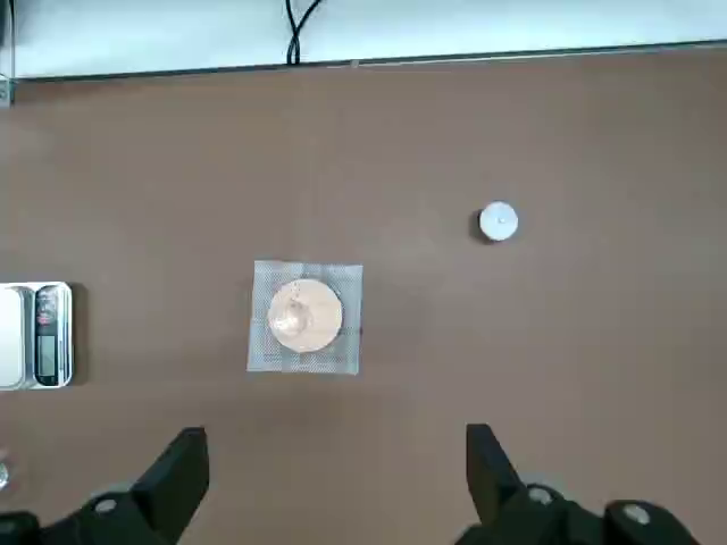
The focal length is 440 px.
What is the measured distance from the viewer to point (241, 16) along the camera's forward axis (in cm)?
65.8

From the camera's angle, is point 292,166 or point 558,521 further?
point 292,166

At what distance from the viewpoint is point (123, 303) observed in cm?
63.3

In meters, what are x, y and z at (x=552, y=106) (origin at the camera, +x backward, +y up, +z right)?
(-0.640, 0.247, 0.275)

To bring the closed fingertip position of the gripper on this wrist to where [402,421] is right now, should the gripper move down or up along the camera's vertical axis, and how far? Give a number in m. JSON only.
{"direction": "down", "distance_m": 0.153}

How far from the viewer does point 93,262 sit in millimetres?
636

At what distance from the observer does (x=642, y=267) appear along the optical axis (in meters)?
0.625

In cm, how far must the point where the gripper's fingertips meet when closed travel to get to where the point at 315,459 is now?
51.0

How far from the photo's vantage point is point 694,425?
0.612 m

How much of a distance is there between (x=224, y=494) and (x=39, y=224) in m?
0.476

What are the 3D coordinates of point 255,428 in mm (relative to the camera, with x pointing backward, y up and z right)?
(-621, -219, -156)

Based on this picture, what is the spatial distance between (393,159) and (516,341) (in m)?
0.314

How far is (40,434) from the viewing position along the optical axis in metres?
0.624

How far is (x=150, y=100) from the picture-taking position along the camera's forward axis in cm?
64.9

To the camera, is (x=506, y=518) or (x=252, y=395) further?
(x=252, y=395)

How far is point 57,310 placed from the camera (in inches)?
24.07

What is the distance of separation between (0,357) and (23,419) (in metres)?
0.100

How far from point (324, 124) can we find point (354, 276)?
0.868 ft

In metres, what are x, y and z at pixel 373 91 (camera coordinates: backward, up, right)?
(-0.645, 0.269, 0.012)

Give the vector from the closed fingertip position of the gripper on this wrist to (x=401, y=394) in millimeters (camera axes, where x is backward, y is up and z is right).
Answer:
(-466, -115, 60)

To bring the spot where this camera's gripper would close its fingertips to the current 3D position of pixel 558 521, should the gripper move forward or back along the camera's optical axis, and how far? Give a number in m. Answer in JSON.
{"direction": "back", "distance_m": 0.067}

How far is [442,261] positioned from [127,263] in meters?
0.455

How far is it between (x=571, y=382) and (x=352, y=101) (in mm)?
512

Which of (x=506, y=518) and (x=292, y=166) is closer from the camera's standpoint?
(x=506, y=518)

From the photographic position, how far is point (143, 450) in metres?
0.621
